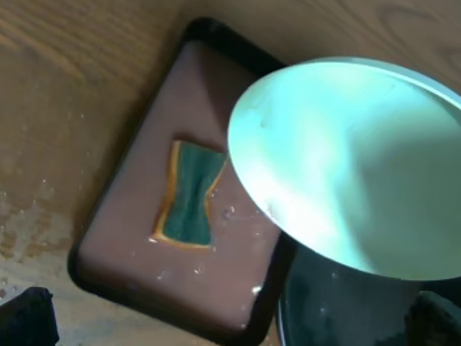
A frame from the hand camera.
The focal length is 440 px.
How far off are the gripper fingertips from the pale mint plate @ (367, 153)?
215 mm
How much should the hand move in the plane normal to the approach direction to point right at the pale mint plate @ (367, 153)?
89 mm to the right, then 51 mm down
